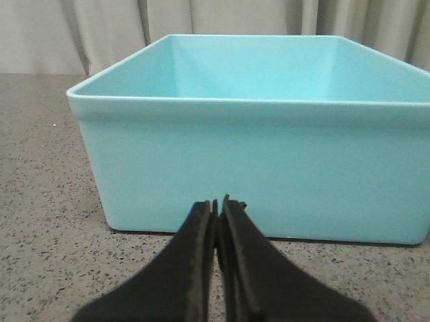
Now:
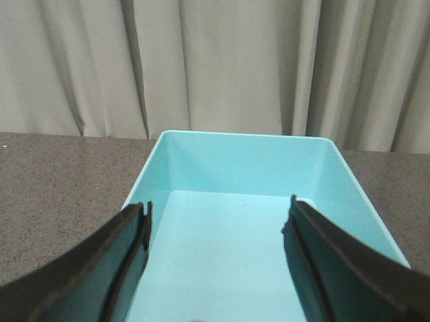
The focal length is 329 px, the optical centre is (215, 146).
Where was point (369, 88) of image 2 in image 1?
[379, 13]
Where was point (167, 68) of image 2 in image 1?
out of view
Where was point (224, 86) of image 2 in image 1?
[230, 15]
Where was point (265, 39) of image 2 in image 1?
out of view
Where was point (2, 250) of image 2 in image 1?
[4, 139]
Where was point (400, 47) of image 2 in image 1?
out of view
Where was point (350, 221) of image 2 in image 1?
[365, 88]
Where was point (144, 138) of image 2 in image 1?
hidden
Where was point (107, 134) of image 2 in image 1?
hidden
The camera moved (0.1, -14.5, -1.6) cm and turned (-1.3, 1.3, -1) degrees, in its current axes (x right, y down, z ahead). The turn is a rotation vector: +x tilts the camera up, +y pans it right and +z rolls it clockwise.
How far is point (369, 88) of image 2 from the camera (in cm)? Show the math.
Same point in image 1: (379, 13)
Lens distortion: small
Without the rotation = (379, 13) rotated by (1.3, -1.3, 1) degrees = (374, 9)
Shift in y = 9 − 88 = -79 px
Pixels from centre = 9 − 146 = -137 px
Depth = (focal length × move down − pixels from centre × move ahead) ÷ shift = (329 × (-14.5) − (-137) × (-1.6)) ÷ (-79) = (-4770.5 − 219.2) ÷ (-79) = -4989.7 ÷ (-79) = 63.2 cm
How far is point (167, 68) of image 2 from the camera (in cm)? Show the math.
Same point in image 1: out of view, so can't triangulate
Depth ≈ 59.7 cm
